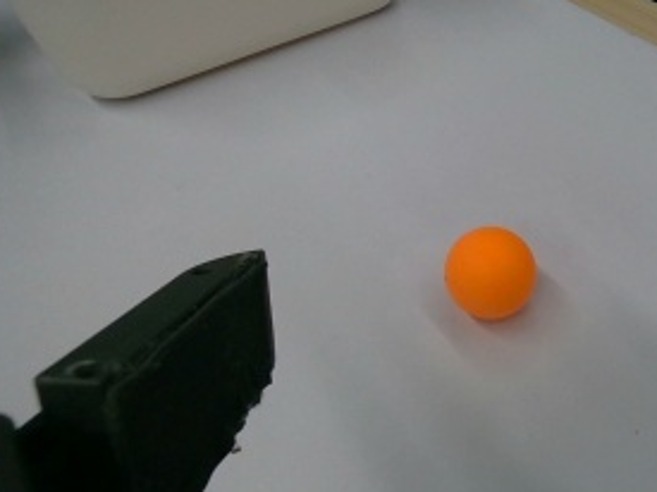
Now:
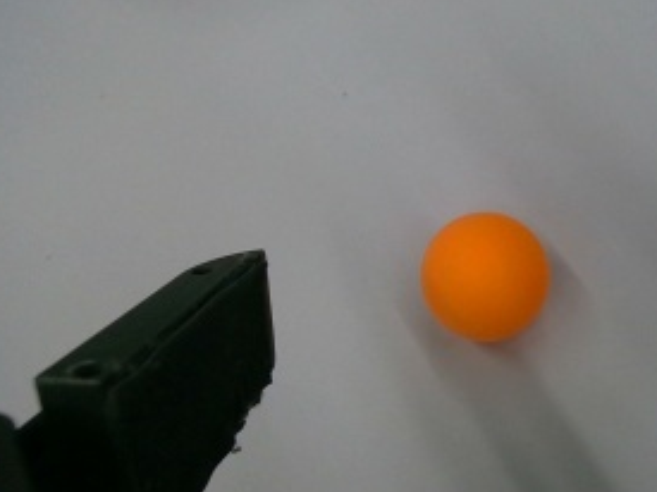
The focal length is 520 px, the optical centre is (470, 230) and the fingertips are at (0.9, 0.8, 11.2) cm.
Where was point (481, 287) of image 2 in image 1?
[483, 274]
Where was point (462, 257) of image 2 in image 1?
[470, 254]
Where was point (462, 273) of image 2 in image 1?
[470, 265]
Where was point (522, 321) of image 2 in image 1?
[517, 301]
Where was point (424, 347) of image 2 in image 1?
[440, 330]
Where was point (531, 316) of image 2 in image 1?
[524, 299]
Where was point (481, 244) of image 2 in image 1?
[485, 245]
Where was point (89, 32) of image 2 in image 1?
[166, 146]
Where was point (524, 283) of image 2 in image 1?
[517, 273]
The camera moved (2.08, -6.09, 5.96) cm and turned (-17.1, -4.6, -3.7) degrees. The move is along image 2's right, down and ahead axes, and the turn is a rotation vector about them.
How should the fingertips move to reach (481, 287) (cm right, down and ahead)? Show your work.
In image 1: (483, 274)
Lens distortion: small
Without the rotation = (483, 274) rotated by (17.1, 4.6, 3.7) degrees = (528, 119)
Disparity in y = 119 − 287 = -168 px
Pixels from centre = 119 − 230 = -111 px
Depth = (focal length × move down − pixels from centre × move ahead) ÷ disparity = (520 × (-6.09) − (-111) × 5.96) ÷ (-168) = (-3166.8 − (-661.56)) ÷ (-168) = -2505.24 ÷ (-168) = 14.9 cm
Right of the camera = (x − centre x) × depth ÷ focal length = (481 − 470) × 14.9 ÷ 520 = 0.3 cm
Down from the camera = (y − centre y) × depth ÷ focal length = (287 − 230) × 14.9 ÷ 520 = 1.6 cm
From the fingertips = (right, down, depth) − fingertips = (0.3, 1.6, 14.9) − (0.9, 0.8, 11.2) = (-0.6, 0.8, 3.7) cm
Would the fingertips close on that exact spot? no
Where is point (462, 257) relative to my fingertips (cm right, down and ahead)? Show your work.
In image 1: (470, 254)
Lens distortion: small
Without the rotation = (470, 254) rotated by (17.1, 4.6, 3.7) degrees = (516, 97)
Disparity in y = 97 − 257 = -160 px
Pixels from centre = 97 − 230 = -133 px
Depth = (focal length × move down − pixels from centre × move ahead) ÷ disparity = (520 × (-6.09) − (-133) × 5.96) ÷ (-160) = (-3166.8 − (-792.68)) ÷ (-160) = -2374.12 ÷ (-160) = 14.8 cm
Right of the camera = (x − centre x) × depth ÷ focal length = (462 − 470) × 14.8 ÷ 520 = -0.2 cm
Down from the camera = (y − centre y) × depth ÷ focal length = (257 − 230) × 14.8 ÷ 520 = 0.8 cm
From the fingertips = (right, down, depth) − fingertips = (-0.2, 0.8, 14.8) − (0.9, 0.8, 11.2) = (-1.1, 0.0, 3.6) cm
Would the fingertips close on that exact spot? no
